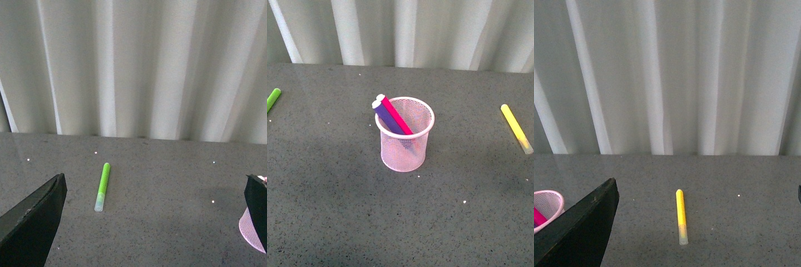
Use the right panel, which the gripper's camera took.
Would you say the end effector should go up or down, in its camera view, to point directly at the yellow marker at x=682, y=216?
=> down
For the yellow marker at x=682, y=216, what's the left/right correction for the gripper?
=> left by 19 millimeters
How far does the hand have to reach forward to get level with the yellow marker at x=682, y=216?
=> approximately 227 millimeters
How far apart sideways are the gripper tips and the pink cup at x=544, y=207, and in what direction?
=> left by 265 millimeters
